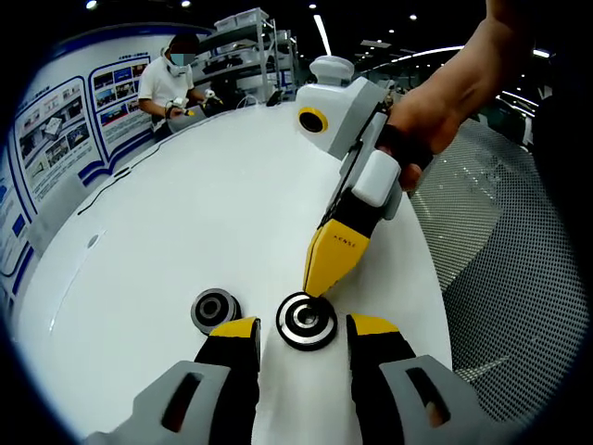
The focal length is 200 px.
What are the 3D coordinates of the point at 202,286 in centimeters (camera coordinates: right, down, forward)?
(-9.8, 5.9, 17.5)

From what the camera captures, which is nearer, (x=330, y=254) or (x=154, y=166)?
(x=330, y=254)

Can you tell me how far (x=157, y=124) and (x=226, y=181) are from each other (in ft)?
4.345

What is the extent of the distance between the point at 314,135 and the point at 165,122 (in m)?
1.454

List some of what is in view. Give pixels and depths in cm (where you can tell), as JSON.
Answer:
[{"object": "wheel", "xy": [307, 321], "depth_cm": 12.8}, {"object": "ring", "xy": [281, 321]}]

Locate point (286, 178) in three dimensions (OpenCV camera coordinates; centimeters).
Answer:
(-2.2, -8.1, 32.0)

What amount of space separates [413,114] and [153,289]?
310 mm

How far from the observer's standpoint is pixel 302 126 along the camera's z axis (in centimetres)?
15.7

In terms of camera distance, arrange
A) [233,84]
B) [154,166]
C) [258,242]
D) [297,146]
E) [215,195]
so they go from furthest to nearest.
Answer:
[233,84] → [154,166] → [297,146] → [215,195] → [258,242]

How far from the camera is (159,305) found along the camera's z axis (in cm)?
15.5

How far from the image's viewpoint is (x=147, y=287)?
0.170 metres

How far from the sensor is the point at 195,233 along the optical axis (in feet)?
0.772

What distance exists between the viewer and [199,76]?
1654 mm

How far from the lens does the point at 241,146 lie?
48.8 centimetres

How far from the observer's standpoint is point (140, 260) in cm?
20.2

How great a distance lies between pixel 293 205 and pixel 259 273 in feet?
0.368

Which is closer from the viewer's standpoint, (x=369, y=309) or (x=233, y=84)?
(x=369, y=309)

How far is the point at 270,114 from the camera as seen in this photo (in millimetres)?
875
